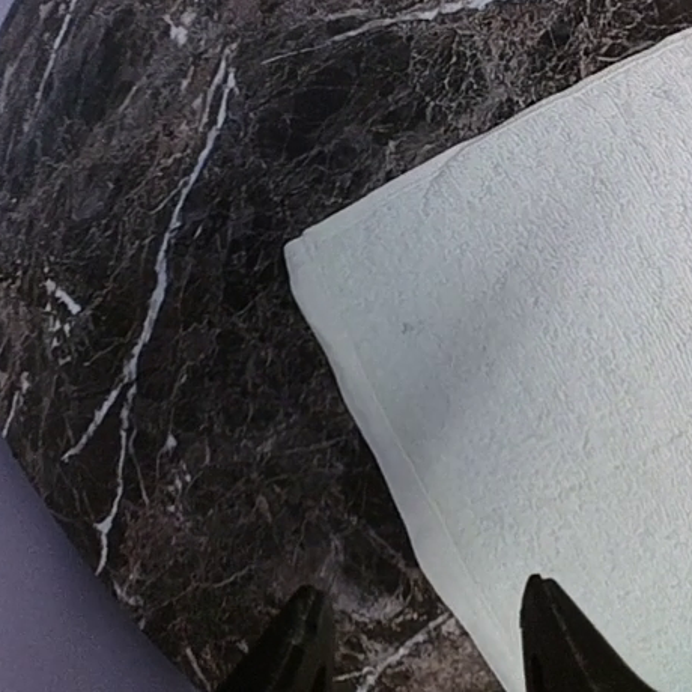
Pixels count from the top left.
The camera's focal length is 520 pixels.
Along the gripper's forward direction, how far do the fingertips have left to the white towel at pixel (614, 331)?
76 mm
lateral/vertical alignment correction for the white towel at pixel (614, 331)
right by 58 mm / up by 26 mm
